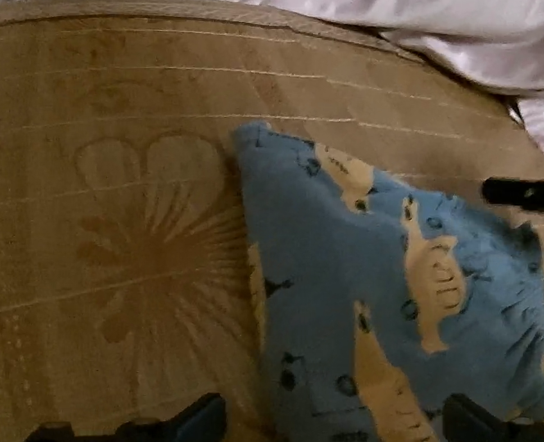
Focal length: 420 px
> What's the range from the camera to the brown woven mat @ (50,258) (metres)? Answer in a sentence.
From the lens, the brown woven mat @ (50,258) is about 0.180 meters away.
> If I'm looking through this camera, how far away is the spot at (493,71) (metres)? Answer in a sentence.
The camera is separated from the spot at (493,71) by 0.515 meters.
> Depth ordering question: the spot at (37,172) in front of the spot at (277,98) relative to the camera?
yes
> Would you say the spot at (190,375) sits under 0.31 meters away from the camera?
yes
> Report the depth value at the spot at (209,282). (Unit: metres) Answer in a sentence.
Relative to the camera, the spot at (209,282) sits at a depth of 0.202 meters.
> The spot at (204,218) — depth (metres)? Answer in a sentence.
The camera depth at the spot at (204,218) is 0.227 meters.
